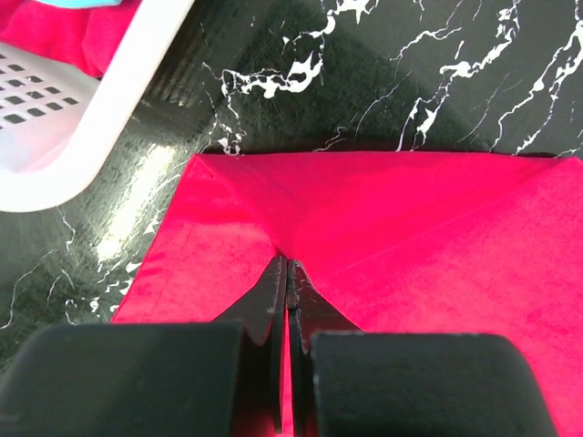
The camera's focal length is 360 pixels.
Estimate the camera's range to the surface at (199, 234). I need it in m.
0.255 m

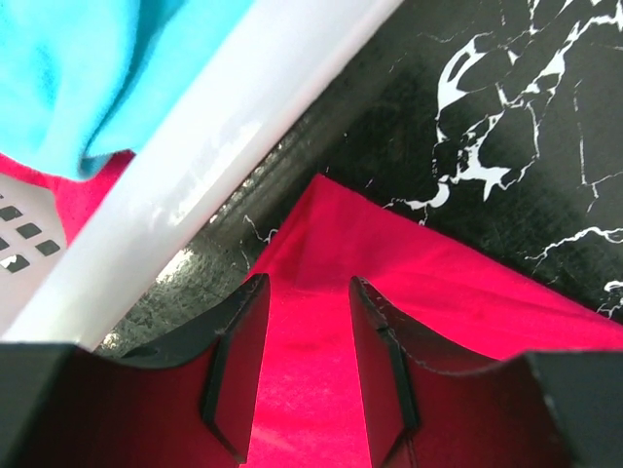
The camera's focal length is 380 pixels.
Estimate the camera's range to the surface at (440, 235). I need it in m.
0.155 m

